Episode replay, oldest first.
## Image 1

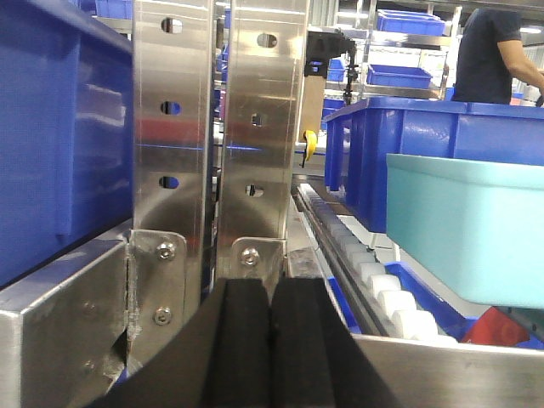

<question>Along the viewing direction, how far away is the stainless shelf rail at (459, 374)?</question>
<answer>Approx. 22.0 cm</answer>
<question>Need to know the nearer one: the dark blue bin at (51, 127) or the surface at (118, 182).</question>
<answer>The dark blue bin at (51, 127)</answer>
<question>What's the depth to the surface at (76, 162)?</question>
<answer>Approx. 28.1 cm</answer>
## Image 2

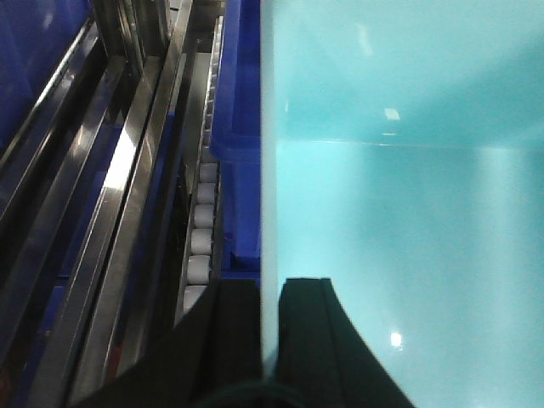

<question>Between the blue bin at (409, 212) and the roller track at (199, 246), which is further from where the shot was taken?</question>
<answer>The roller track</answer>
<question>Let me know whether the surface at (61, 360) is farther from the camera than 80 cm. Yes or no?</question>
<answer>No</answer>
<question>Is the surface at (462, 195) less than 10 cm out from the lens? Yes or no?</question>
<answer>No</answer>
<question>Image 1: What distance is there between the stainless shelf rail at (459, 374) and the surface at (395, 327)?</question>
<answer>Approx. 7.3 cm</answer>
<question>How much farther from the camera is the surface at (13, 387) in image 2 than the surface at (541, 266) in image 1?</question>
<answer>5.9 cm</answer>
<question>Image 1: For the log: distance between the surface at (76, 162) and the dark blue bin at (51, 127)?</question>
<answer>Approx. 2.8 cm</answer>
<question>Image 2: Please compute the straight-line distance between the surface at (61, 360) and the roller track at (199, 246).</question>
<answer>Approx. 18.5 cm</answer>
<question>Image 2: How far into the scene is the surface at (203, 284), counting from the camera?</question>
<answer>Approx. 47.3 cm</answer>
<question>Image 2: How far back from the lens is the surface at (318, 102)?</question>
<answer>Approx. 25.3 cm</answer>
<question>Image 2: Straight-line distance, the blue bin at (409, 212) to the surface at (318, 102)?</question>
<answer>Approx. 8.3 cm</answer>
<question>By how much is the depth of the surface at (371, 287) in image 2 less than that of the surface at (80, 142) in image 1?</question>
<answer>6.2 cm</answer>
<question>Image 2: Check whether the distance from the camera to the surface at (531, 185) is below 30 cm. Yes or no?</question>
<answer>Yes</answer>
